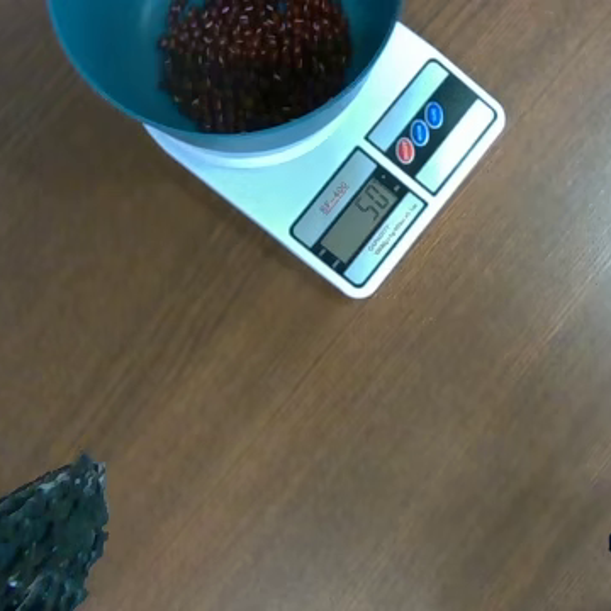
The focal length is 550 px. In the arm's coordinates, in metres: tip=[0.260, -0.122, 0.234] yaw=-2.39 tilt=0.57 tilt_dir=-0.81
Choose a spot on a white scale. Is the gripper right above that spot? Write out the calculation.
White scale: pixel (343, 194)
Going straight down, the gripper lands at: (368, 408)
Error right in the image ≈ -0.016 m
Error up in the image ≈ 0.128 m
Image right, in the arm's axes = (cos(yaw), sin(yaw)) = (cos(-2.39), sin(-2.39)) = (-0.731, -0.683)
Image up, in the arm's axes = (-sin(yaw), cos(yaw)) = (0.683, -0.731)
Move = error right · image right + error up · image up = -0.016 · (-0.731, -0.683) + 0.128 · (0.683, -0.731) = (0.099, -0.083) m
Goal = tip + move = (0.260, -0.122) + (0.099, -0.083) = (0.359, -0.205) m
Distance to move = √(0.099² + (-0.083)²) = 0.129 m
Lined up (within 0.02 m)? 0.129 ≥ 0.02, so no
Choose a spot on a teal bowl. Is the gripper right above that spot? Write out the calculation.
Teal bowl: pixel (109, 31)
Going straight down, the gripper lands at: (368, 408)
Error right in the image ≈ -0.138 m
Error up in the image ≈ 0.197 m
Image right, in the arm's axes = (cos(yaw), sin(yaw)) = (cos(-2.39), sin(-2.39)) = (-0.731, -0.683)
Image up, in the arm's axes = (-sin(yaw), cos(yaw)) = (0.683, -0.731)
Move = error right · image right + error up · image up = -0.138 · (-0.731, -0.683) + 0.197 · (0.683, -0.731) = (0.235, -0.050) m
Goal = tip + move = (0.260, -0.122) + (0.235, -0.050) = (0.495, -0.172) m
Distance to move = √(0.235² + (-0.050)²) = 0.240 m
Lined up (within 0.02 m)? 0.240 ≥ 0.02, so no
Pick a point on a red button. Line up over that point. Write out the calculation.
Red button: pixel (404, 150)
Going straight down, the gripper lands at: (368, 408)
Error right in the image ≈ 0.020 m
Error up in the image ≈ 0.156 m
Image right, in the arm's axes = (cos(yaw), sin(yaw)) = (cos(-2.39), sin(-2.39)) = (-0.731, -0.683)
Image up, in the arm's axes = (-sin(yaw), cos(yaw)) = (0.683, -0.731)
Move = error right · image right + error up · image up = 0.020 · (-0.731, -0.683) + 0.156 · (0.683, -0.731) = (0.092, -0.128) m
Goal = tip + move = (0.260, -0.122) + (0.092, -0.128) = (0.352, -0.250) m
Distance to move = √(0.092² + (-0.128)²) = 0.158 m
Lined up before moving (within 0.02 m)? 0.158 ≥ 0.02, so no
